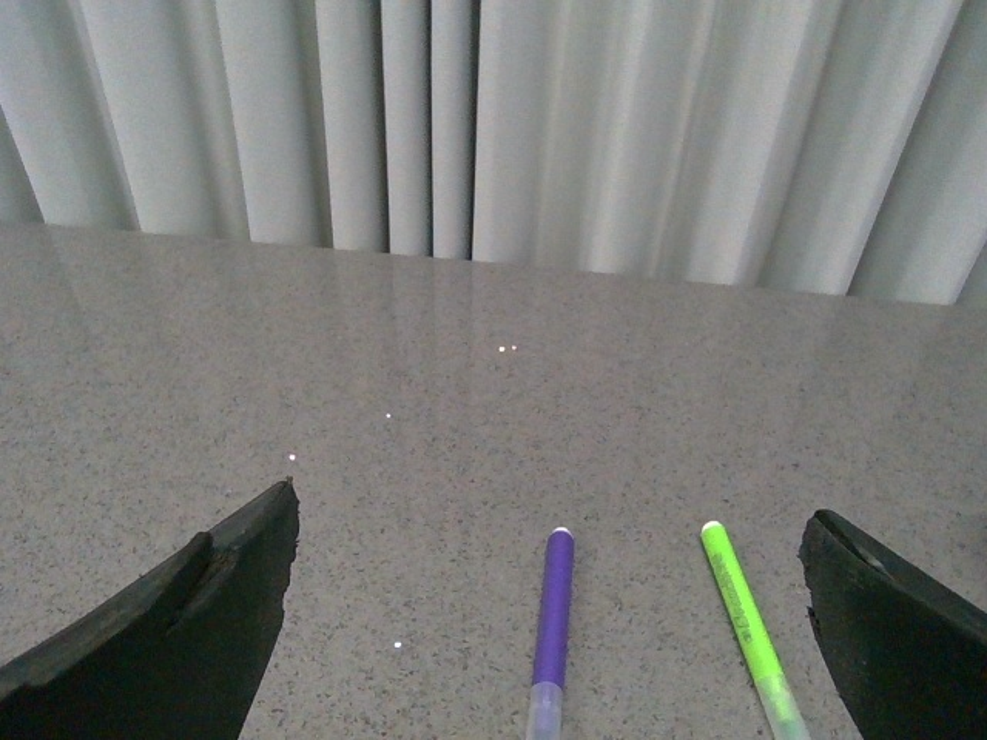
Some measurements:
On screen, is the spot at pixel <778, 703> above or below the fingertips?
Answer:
Below.
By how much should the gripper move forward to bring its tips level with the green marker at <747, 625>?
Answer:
~13.2 centimetres.
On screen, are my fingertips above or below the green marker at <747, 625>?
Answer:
Above.
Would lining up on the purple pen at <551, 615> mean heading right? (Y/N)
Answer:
Y.
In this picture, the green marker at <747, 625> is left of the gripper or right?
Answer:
Right.
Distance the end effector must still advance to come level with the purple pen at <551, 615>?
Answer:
~13.7 centimetres.
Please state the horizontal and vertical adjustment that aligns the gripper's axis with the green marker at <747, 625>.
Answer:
Right: 12.3 centimetres, down: 19.9 centimetres.
